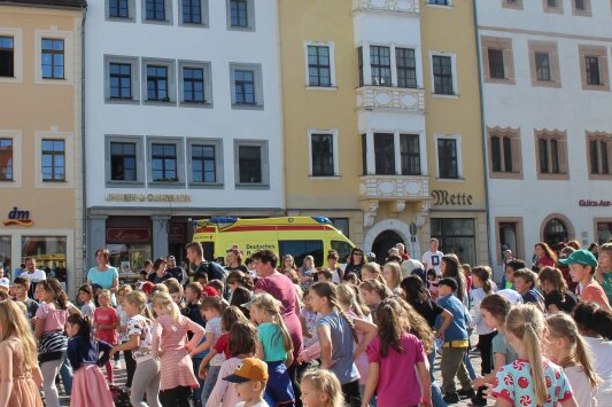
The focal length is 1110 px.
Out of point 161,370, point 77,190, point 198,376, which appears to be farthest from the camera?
point 77,190

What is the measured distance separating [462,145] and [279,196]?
7465 mm

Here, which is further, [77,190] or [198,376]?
[77,190]

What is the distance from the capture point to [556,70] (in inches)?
1626

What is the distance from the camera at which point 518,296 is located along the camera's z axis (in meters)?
12.4

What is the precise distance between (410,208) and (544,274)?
24.8m

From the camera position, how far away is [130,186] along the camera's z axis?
32.5 m

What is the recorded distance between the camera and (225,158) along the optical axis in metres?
34.1

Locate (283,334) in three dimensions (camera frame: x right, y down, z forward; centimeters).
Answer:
(-22, 123, 1065)

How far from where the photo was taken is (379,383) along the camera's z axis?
30.4 feet

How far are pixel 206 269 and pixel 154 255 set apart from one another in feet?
48.1

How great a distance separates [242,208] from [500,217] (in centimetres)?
995

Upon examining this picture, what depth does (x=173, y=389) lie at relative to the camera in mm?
11663

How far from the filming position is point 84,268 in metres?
31.6

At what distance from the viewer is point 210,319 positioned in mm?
11906

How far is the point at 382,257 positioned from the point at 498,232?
478 cm

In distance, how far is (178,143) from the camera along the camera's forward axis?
110 feet

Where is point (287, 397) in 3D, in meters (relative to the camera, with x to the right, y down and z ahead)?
(-0.18, 1.76, 10.26)

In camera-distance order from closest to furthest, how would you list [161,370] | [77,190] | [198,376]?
[161,370], [198,376], [77,190]

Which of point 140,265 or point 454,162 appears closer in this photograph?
point 140,265

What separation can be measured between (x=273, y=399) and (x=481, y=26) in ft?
103

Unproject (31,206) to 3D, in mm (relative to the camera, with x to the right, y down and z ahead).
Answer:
(-7848, 120, 31314)
